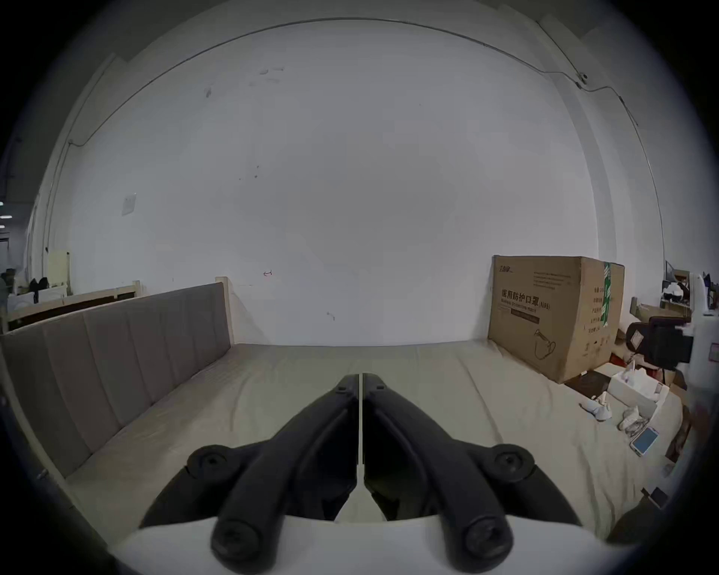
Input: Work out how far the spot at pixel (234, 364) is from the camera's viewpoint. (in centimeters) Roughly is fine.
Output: About 82 cm.
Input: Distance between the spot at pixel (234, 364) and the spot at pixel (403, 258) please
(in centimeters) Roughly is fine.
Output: About 96 cm.
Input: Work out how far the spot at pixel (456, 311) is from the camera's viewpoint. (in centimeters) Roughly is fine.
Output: About 110 cm.
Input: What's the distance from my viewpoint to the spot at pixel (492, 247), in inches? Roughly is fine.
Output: About 42 in.
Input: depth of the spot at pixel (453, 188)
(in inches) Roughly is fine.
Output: About 40 in.
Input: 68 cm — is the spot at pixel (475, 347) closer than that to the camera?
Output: No.
